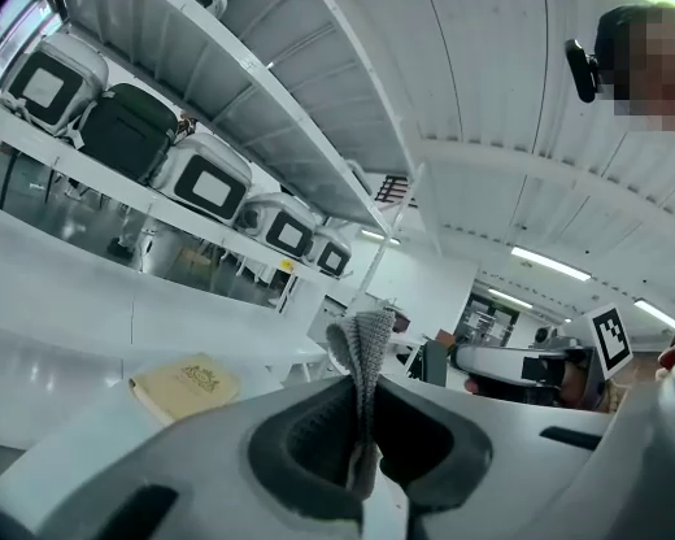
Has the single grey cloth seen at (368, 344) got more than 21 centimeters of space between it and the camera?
No
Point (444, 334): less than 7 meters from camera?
Yes
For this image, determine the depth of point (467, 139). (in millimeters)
Approx. 1607 millimeters
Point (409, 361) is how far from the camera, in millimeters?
Approx. 2213 millimeters
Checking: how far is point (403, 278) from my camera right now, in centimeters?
Approx. 492.0 centimeters
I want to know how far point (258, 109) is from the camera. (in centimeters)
Approx. 58.1 centimeters
